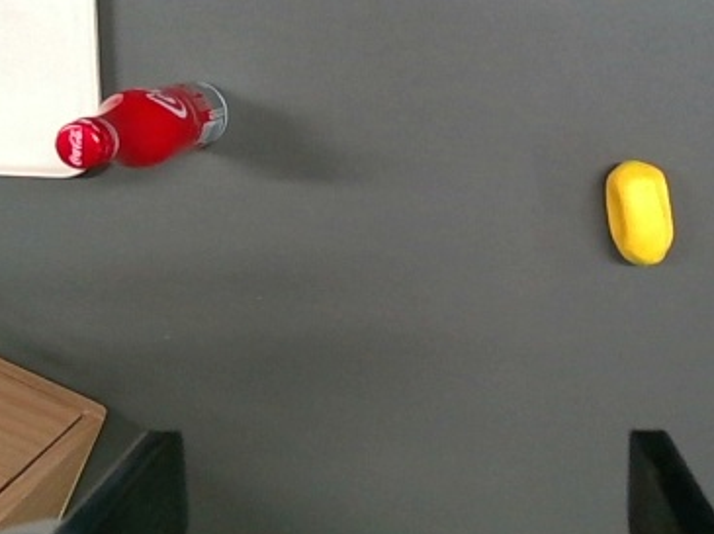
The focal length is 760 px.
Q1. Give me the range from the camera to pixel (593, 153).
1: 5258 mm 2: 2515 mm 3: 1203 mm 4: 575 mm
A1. 4

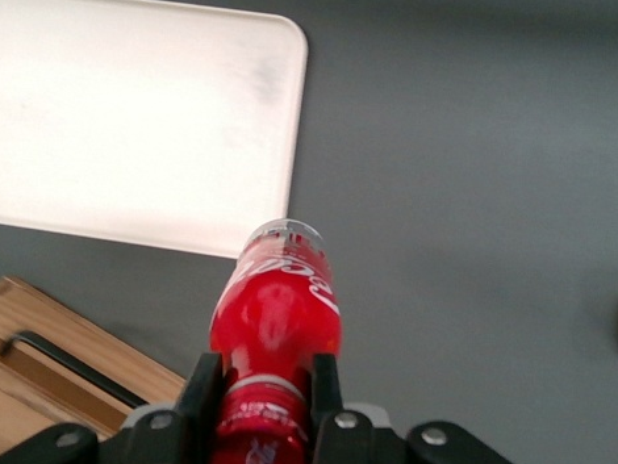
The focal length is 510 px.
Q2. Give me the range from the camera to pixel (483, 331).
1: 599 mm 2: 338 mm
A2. 1

